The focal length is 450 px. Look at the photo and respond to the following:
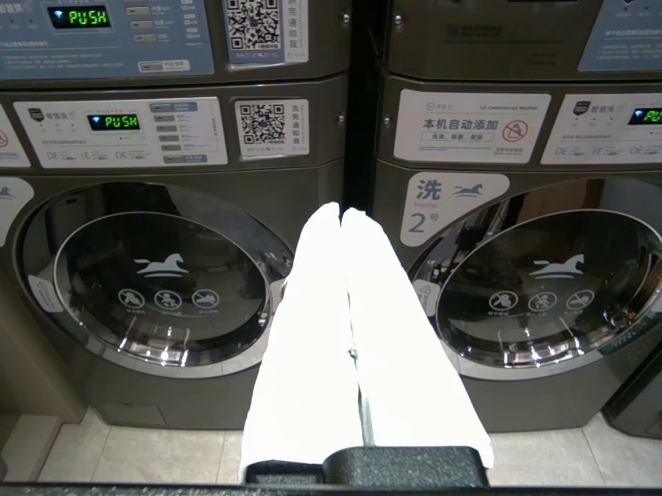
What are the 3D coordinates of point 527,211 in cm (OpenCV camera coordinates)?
(32.2, -6.1, 76.9)

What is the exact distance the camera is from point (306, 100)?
630 millimetres

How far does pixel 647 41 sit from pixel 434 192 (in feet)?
1.04

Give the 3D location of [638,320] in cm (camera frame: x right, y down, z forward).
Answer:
(63.5, 15.2, 97.4)

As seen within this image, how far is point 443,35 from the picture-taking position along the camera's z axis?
1.874 feet

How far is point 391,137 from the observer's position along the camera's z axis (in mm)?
686

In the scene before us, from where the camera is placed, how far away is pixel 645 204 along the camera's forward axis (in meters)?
0.77

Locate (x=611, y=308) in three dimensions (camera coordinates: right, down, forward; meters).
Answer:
(0.575, 0.125, 0.965)

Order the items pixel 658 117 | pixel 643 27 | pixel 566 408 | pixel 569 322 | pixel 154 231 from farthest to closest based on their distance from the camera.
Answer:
1. pixel 566 408
2. pixel 569 322
3. pixel 154 231
4. pixel 658 117
5. pixel 643 27

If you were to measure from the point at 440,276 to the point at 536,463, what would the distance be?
2.477ft

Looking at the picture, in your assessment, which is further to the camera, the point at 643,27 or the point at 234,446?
the point at 234,446

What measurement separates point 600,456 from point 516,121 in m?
1.10

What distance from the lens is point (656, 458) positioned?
128.6 cm

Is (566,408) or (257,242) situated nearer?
(257,242)

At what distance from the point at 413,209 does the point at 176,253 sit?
1.448 ft

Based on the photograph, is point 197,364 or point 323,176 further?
point 197,364

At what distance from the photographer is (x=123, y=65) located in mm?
564

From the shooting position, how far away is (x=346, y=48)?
60.8 cm

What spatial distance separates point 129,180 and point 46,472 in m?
1.03

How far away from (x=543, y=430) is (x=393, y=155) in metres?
1.04

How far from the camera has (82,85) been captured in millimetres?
580

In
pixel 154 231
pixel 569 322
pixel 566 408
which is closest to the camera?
pixel 154 231

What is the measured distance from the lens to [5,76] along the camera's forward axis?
570 millimetres
